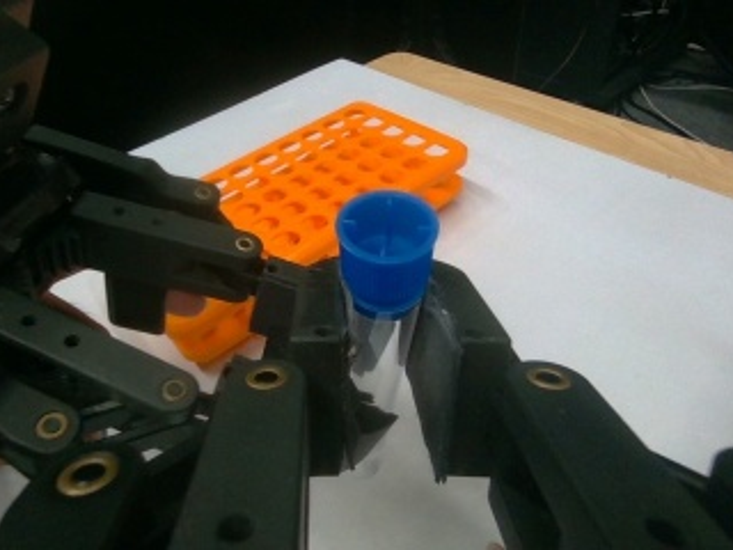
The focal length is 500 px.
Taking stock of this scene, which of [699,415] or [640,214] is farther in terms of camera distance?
[640,214]

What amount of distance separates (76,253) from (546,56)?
5.117 feet

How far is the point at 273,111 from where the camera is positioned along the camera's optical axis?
1.752 feet

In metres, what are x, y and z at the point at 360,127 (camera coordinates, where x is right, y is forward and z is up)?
(-0.005, 0.397, 0.118)

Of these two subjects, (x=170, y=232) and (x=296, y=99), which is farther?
(x=296, y=99)

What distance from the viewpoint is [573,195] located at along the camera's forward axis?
38.8 cm

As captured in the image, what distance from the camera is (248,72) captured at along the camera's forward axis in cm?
115.5

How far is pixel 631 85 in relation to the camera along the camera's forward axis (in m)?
1.675

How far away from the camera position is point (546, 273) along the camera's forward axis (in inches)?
13.09

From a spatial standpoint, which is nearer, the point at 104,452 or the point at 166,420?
the point at 104,452

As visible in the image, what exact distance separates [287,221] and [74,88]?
775 mm

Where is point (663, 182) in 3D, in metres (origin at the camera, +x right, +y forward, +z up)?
(0.222, 0.391, 0.070)

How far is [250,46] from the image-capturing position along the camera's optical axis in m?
1.135

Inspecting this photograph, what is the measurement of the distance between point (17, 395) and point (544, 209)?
357 mm

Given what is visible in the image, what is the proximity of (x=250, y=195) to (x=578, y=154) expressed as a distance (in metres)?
0.273

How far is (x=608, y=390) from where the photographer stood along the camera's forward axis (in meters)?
0.269

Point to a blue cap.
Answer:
(388, 248)

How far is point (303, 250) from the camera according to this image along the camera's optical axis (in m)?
0.296
